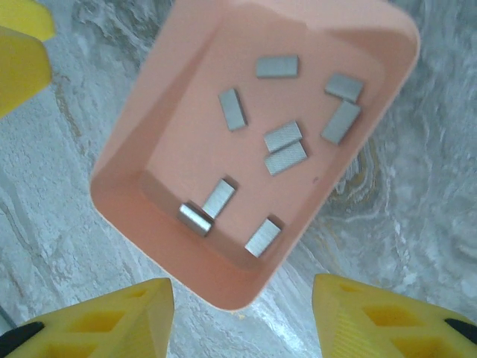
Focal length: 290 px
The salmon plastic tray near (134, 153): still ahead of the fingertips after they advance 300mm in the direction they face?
No
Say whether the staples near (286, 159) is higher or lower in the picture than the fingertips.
Higher
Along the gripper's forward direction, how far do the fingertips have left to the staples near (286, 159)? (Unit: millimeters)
107mm
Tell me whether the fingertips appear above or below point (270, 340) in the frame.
Above
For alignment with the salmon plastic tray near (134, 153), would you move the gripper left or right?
Left
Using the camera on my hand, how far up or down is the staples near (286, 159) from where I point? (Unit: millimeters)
Up: 3mm
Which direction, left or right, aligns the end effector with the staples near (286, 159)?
Right
